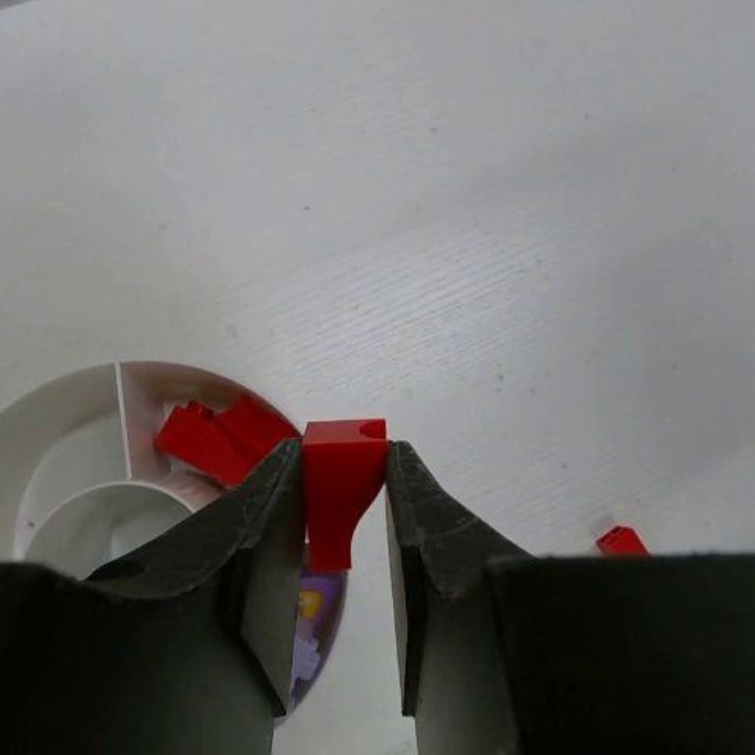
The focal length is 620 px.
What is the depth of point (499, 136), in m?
0.346
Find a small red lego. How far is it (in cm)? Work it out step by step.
Location: (620, 541)
Opposite edges: (598, 540), (640, 540)
Apparent size = 640 - 598 = 42 px
Real size ≈ 2.1 cm
Depth = focal length · real size / apparent size = 620 · 2.1 / 42 = 31.0 cm
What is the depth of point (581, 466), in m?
0.331
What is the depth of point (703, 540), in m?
0.335
